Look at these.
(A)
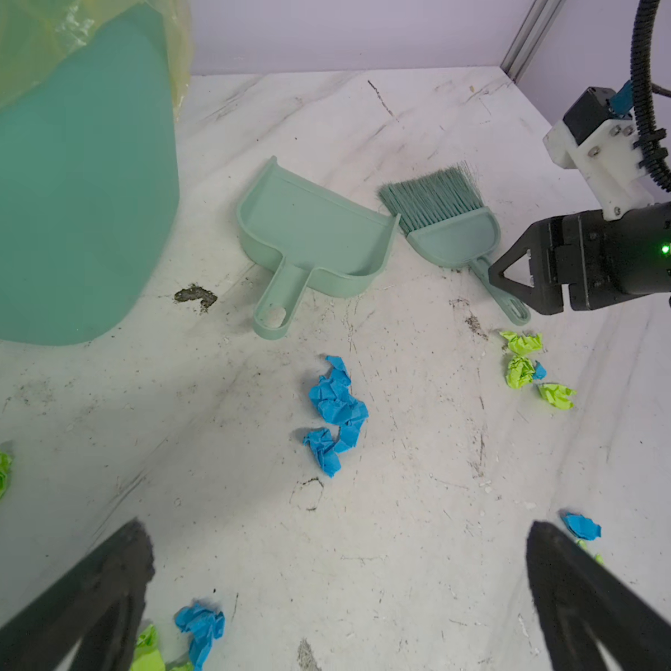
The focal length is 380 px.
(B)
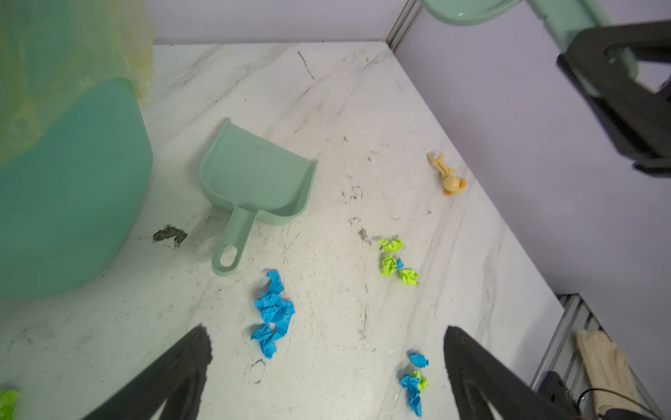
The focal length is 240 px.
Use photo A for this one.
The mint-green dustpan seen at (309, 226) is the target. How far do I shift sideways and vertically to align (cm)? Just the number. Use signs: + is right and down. -2.8, -0.6
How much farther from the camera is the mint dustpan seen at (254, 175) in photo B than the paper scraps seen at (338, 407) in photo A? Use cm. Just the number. 5.9
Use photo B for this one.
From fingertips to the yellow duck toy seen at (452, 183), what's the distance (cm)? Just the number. 44.4
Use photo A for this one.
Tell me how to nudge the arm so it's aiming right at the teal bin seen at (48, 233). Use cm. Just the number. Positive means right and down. -13.8, -4.6
